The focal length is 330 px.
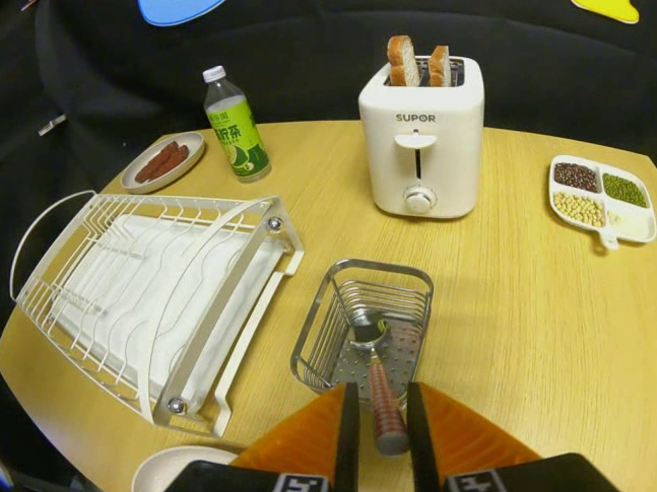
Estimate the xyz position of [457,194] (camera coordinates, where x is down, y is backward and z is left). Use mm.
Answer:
(-61, -312, -128)

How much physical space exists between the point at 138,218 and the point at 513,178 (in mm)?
583

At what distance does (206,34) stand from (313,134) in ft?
1.336

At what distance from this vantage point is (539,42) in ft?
1.290

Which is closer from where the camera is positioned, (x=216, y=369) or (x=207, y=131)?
(x=216, y=369)

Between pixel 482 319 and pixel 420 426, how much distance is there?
0.186 m

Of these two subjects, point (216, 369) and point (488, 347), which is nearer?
point (488, 347)

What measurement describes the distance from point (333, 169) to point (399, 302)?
28.9cm

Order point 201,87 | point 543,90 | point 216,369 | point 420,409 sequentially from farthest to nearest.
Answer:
point 201,87, point 543,90, point 216,369, point 420,409

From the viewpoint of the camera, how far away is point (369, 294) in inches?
9.79

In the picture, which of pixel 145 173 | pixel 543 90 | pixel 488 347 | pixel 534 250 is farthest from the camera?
pixel 145 173

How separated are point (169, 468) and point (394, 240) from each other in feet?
1.137

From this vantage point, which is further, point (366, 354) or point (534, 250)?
point (534, 250)

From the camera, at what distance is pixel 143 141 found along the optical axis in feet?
2.984

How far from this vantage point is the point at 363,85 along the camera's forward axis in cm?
59.4

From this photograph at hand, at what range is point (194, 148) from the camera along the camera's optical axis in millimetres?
637

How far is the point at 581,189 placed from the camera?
12.36 inches

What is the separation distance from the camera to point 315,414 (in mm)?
115

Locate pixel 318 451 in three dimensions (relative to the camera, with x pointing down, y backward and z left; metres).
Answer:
(0.075, -0.087, 0.006)

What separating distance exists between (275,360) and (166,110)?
863 mm

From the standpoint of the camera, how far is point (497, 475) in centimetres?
5.7

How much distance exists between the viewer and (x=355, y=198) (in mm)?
411

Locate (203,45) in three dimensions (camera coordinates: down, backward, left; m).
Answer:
(-0.523, -0.588, 0.311)
